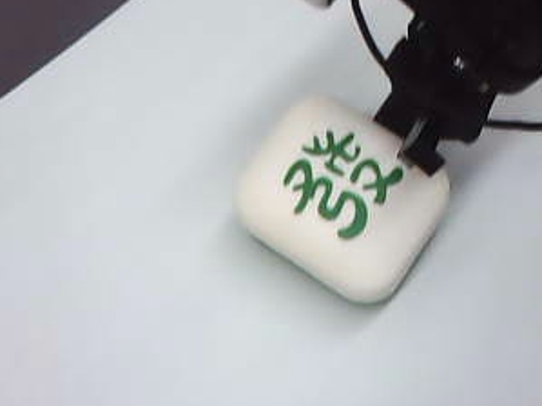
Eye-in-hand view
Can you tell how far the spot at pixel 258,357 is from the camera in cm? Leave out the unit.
46.4
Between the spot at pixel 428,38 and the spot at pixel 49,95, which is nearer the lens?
spot at pixel 428,38
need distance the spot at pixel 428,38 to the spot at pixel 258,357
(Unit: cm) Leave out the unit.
19.9
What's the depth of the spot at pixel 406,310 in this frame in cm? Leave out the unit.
46.6
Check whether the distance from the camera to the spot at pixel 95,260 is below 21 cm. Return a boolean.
false
